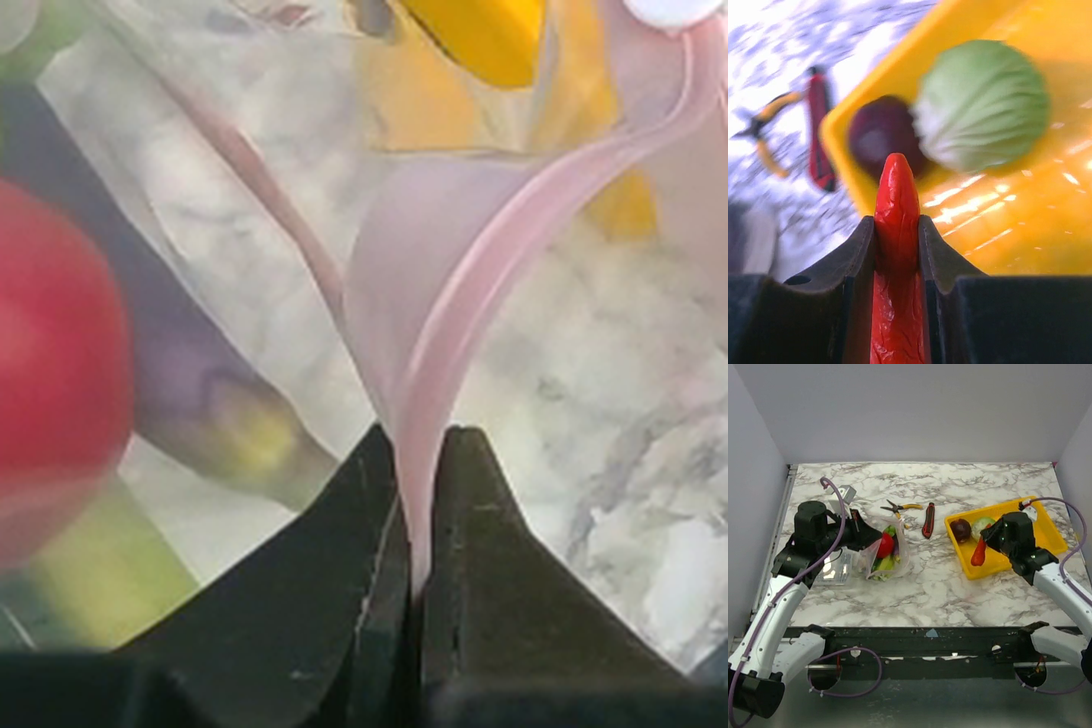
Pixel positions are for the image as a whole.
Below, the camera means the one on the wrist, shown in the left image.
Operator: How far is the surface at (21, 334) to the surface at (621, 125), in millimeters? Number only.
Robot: 116
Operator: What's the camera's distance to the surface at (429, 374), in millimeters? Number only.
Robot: 129
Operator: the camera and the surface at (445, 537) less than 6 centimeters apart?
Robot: Nope.
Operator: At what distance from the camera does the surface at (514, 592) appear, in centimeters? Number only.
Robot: 9.3
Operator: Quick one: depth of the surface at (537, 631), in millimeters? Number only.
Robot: 85
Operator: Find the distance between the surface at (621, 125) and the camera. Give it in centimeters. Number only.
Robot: 15.6
